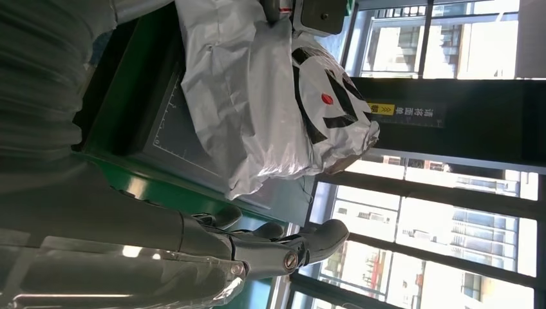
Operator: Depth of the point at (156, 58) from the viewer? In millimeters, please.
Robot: about 316mm
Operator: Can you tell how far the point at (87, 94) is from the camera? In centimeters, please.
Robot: about 28.9cm
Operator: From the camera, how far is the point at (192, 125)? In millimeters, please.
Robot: about 345mm
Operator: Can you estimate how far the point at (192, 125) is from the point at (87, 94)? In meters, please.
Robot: about 0.113m
